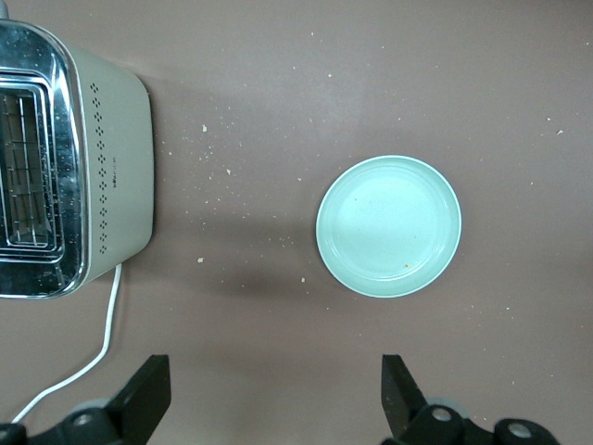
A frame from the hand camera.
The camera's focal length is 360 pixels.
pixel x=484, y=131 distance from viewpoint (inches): 19.2
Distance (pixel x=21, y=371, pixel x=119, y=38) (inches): 20.5
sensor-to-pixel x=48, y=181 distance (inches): 12.5
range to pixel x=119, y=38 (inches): 18.2
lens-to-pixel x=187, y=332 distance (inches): 21.5
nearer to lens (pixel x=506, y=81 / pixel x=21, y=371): pixel x=506, y=81
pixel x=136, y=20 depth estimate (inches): 18.1
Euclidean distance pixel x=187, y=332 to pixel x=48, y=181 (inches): 12.2
